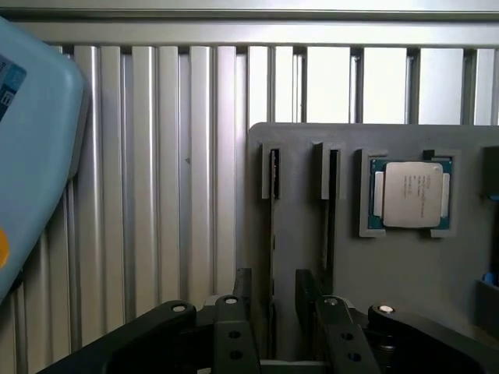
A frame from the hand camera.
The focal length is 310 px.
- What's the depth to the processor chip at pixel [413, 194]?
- 0.195 m
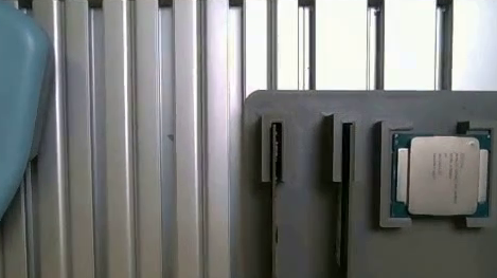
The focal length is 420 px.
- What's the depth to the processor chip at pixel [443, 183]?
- 0.220 m
